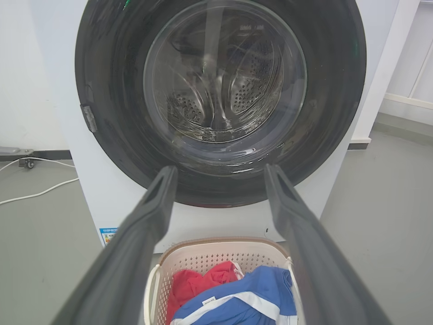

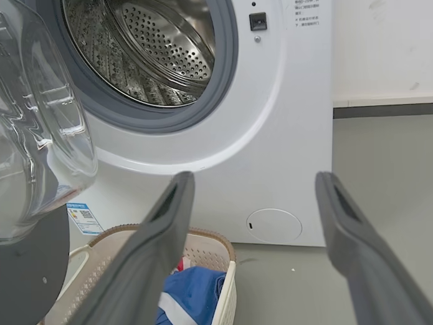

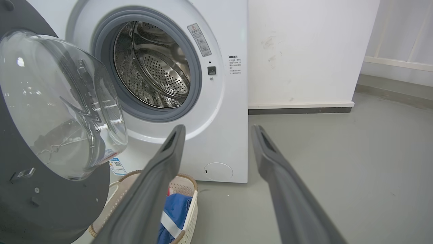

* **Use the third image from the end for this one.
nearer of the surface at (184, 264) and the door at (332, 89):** the door at (332, 89)
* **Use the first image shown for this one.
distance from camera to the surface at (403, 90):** 149.9cm
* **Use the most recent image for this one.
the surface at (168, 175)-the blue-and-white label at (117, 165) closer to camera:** the surface at (168, 175)
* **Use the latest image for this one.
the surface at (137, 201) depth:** 6.5cm
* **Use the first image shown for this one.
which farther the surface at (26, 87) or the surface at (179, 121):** the surface at (26, 87)
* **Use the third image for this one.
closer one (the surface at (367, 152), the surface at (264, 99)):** the surface at (367, 152)
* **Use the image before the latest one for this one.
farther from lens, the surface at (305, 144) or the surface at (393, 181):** the surface at (393, 181)
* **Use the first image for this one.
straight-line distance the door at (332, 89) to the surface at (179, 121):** 30.4cm
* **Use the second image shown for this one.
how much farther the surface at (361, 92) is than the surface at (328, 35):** 62.0cm
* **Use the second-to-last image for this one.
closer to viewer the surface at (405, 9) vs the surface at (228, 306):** the surface at (228, 306)
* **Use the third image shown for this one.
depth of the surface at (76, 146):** 26.5cm
